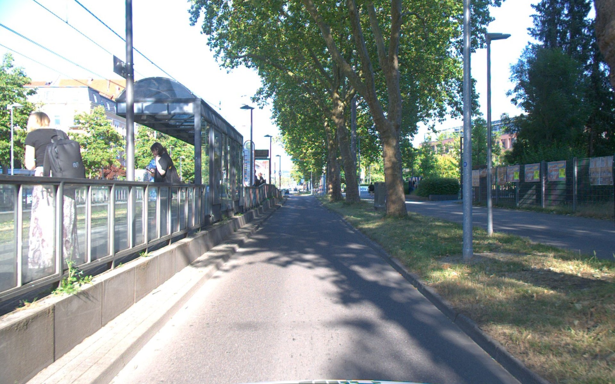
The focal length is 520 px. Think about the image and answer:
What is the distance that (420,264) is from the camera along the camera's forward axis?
8942 millimetres

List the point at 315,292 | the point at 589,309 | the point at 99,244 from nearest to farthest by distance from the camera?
1. the point at 589,309
2. the point at 99,244
3. the point at 315,292

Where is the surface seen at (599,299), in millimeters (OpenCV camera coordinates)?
(2889, 1063, 5215)

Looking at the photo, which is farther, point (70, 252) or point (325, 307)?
point (325, 307)

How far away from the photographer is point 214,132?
12.7 m

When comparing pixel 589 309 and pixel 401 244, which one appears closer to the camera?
pixel 589 309

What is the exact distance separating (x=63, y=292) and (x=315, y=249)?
828cm

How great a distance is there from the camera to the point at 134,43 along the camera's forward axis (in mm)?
7017

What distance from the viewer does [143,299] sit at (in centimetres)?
621

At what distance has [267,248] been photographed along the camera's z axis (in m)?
12.3

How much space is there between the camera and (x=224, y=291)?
23.8 ft

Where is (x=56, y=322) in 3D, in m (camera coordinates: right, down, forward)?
(-1.99, 0.99, 4.02)

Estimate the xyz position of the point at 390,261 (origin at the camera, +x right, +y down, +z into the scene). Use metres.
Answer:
(1.59, 1.41, 10.56)

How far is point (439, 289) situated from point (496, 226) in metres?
8.13

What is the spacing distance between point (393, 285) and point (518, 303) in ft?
8.33

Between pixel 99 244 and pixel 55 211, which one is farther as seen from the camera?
pixel 99 244

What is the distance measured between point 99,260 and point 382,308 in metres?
3.34

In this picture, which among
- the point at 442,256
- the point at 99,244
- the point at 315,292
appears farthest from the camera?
the point at 442,256

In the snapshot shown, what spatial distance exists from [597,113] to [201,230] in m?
26.6

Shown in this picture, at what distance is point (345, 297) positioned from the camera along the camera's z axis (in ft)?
23.1

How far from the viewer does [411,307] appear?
652 centimetres

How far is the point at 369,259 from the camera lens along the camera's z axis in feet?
35.6

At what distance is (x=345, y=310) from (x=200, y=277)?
2442mm
